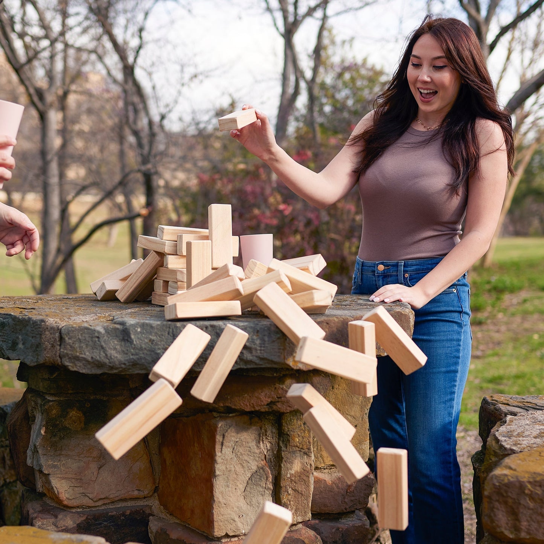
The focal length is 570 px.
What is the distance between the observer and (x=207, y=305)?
1.80 meters

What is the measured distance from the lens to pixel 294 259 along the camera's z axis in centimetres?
227

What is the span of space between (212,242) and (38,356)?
2.32ft

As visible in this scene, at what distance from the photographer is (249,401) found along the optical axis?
1994mm

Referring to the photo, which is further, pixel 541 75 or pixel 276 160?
pixel 541 75

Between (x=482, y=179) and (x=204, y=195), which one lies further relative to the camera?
(x=204, y=195)

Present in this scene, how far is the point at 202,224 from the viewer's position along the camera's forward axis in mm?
6941

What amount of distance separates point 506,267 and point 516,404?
1002 cm

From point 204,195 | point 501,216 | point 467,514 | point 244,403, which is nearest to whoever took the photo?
point 244,403

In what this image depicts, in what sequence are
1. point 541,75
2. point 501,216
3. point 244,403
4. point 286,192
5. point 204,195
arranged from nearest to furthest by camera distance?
point 244,403 < point 541,75 < point 286,192 < point 204,195 < point 501,216

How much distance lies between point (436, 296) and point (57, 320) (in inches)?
53.3

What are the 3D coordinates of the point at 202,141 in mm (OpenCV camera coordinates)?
(-875, -1645, 7168)

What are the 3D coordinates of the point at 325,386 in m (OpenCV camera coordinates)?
(0.20, 0.43, 2.10)

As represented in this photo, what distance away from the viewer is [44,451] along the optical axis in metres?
2.12

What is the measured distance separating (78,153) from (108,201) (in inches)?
58.7

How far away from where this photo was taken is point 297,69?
6180mm

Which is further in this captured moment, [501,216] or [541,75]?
[501,216]

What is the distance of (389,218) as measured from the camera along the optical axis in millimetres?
2266

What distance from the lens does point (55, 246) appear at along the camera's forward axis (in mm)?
5645

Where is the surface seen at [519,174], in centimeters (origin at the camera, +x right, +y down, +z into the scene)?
(552, -217, 1266)

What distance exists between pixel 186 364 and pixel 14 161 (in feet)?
3.31

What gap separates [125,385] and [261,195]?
14.6 ft

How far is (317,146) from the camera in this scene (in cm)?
637
